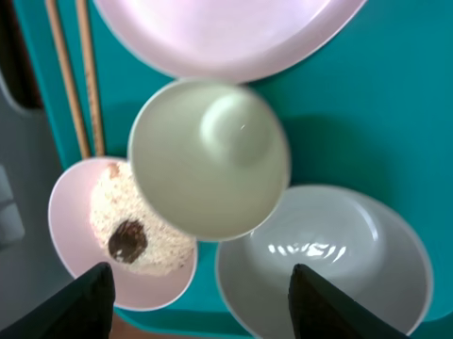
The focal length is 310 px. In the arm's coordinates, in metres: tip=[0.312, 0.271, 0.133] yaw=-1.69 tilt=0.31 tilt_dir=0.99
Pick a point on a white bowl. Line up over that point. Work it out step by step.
White bowl: at (338, 232)
Spot straight below the gripper: (253, 165)
Error right in the image ~ 0.062 m
Error up in the image ~ -0.044 m
Image right, in the arm's axes = (cos(yaw), sin(yaw)) = (cos(-1.69), sin(-1.69)) = (-0.119, -0.993)
Image up, in the arm's axes = (-sin(yaw), cos(yaw)) = (0.993, -0.119)
Move = error right * image right + error up * image up = 0.062 * (-0.119, -0.993) + (-0.044) * (0.993, -0.119) = (-0.051, -0.056) m
Goal = tip + move = (0.312, 0.271) + (-0.051, -0.056) = (0.261, 0.215) m
Length of the move = sqrt((-0.051)**2 + (-0.056)**2) = 0.076 m
Lined up before the move (within 0.02 m)? 0.076 >= 0.02, so no
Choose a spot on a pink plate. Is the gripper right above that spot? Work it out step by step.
Pink plate: at (235, 40)
Spot straight below the gripper: (253, 165)
Error right in the image ~ -0.016 m
Error up in the image ~ 0.083 m
Image right, in the arm's axes = (cos(yaw), sin(yaw)) = (cos(-1.69), sin(-1.69)) = (-0.119, -0.993)
Image up, in the arm's axes = (-sin(yaw), cos(yaw)) = (0.993, -0.119)
Move = error right * image right + error up * image up = -0.016 * (-0.119, -0.993) + 0.083 * (0.993, -0.119) = (0.084, 0.006) m
Goal = tip + move = (0.312, 0.271) + (0.084, 0.006) = (0.396, 0.277) m
Length of the move = sqrt(0.084**2 + 0.006**2) = 0.084 m
Lined up (within 0.02 m)? 0.084 >= 0.02, so no
